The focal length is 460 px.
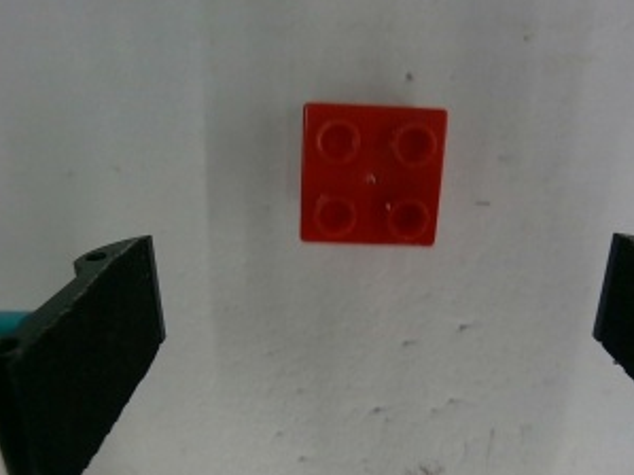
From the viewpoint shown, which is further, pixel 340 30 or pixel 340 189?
pixel 340 30

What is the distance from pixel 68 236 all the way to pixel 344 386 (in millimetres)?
104

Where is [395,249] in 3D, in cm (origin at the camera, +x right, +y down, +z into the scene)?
(2.5, 0.4, 14.8)

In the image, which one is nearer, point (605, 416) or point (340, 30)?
point (340, 30)

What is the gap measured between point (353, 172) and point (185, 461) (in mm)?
135

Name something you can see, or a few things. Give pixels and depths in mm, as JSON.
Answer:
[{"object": "red four-stud brick", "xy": [370, 174], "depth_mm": 98}]

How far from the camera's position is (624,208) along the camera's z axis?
14.4cm

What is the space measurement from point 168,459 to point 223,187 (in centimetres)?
10.5

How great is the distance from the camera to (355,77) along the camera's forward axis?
13.4 centimetres

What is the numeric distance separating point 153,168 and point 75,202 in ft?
0.091

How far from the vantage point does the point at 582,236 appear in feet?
0.480

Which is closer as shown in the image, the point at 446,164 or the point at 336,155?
the point at 336,155

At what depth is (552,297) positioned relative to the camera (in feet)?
0.500

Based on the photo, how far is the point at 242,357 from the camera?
15.9 cm

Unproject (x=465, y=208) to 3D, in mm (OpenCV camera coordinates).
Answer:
(47, -9, 144)

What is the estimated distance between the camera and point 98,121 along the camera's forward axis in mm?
139

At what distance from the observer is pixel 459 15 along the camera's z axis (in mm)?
129

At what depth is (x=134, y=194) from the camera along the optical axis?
0.144m
